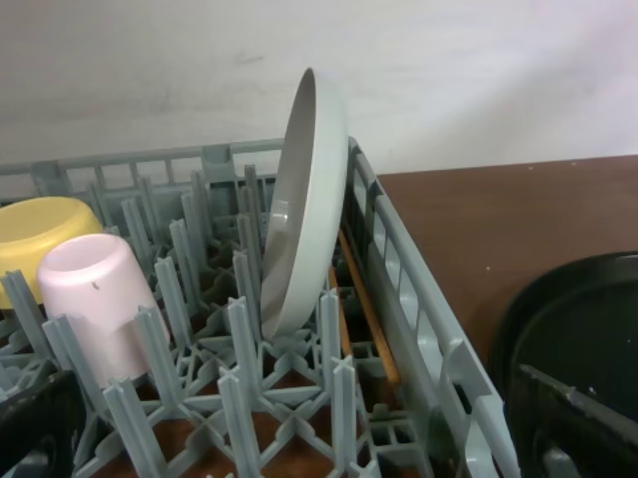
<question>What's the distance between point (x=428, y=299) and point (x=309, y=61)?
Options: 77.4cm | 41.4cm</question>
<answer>41.4cm</answer>
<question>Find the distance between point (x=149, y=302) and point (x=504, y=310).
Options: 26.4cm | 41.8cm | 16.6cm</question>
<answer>26.4cm</answer>
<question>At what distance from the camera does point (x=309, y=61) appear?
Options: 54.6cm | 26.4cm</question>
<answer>54.6cm</answer>
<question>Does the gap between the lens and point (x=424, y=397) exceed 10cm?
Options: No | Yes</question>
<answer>Yes</answer>
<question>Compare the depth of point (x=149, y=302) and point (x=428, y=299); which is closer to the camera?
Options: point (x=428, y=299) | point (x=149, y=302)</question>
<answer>point (x=428, y=299)</answer>
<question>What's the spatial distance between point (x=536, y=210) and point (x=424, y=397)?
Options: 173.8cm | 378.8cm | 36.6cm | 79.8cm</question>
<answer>36.6cm</answer>
